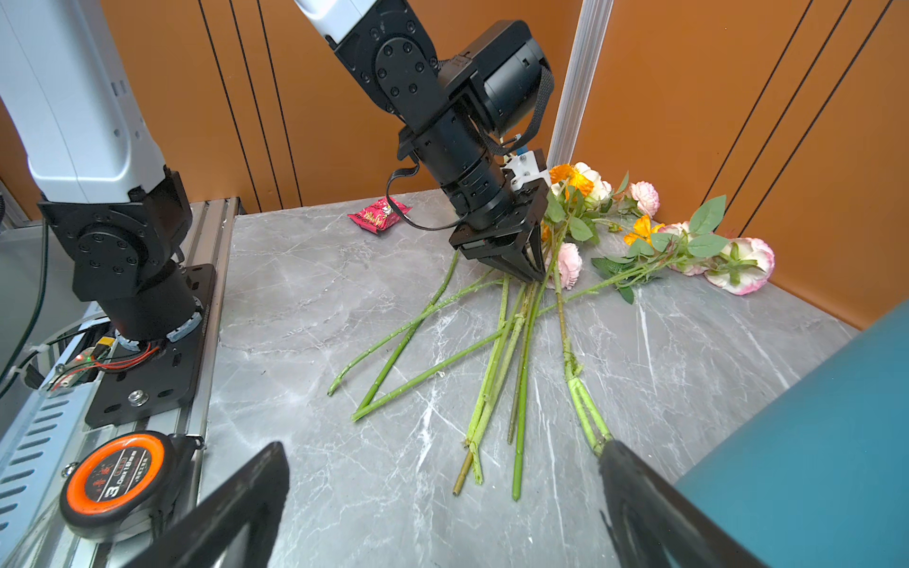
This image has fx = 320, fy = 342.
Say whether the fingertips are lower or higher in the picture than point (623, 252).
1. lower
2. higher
1
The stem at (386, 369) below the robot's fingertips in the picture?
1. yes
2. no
2
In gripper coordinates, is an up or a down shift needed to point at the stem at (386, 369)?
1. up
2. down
2
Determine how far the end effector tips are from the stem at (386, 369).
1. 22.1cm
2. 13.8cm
1
